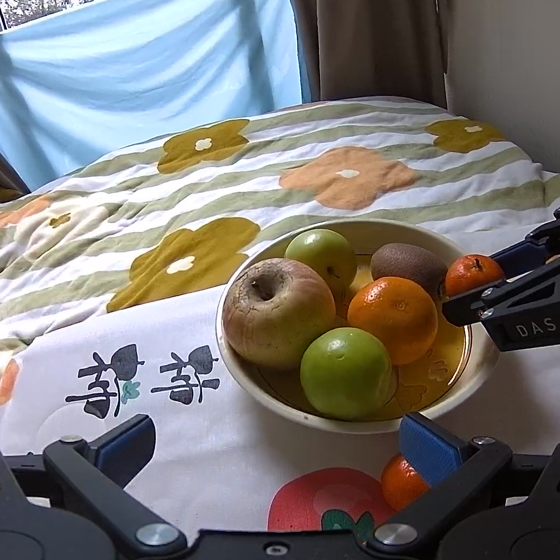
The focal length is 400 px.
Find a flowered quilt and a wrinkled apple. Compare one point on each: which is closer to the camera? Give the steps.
Flowered quilt: at (161, 219), depth ~ 84.7 cm
Wrinkled apple: at (278, 306), depth ~ 23.5 cm
Comparison: 23.5 < 84.7
Closer to the camera: wrinkled apple
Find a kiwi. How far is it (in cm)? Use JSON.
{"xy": [402, 260], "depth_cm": 28.3}
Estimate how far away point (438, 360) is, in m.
0.261
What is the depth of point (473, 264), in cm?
21.4
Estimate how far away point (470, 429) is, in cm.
22.9
